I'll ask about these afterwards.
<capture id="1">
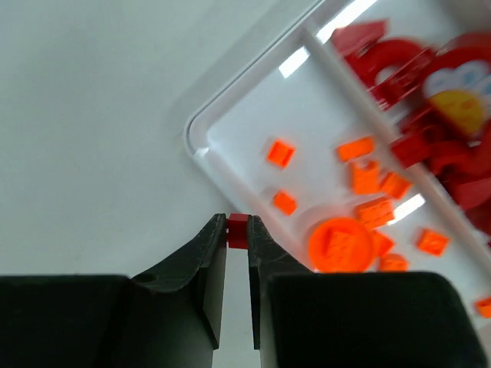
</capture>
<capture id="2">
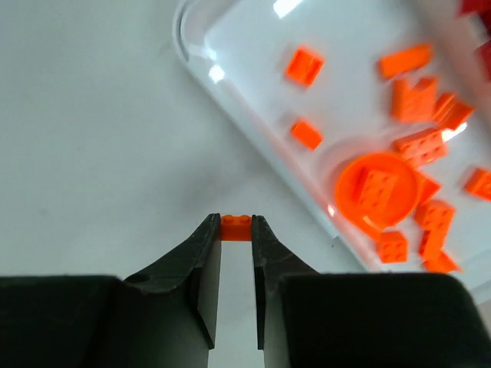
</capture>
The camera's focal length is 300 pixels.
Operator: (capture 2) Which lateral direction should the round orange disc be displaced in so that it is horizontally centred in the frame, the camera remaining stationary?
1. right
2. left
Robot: 2.
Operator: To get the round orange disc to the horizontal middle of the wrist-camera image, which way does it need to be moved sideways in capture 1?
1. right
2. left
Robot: 2.
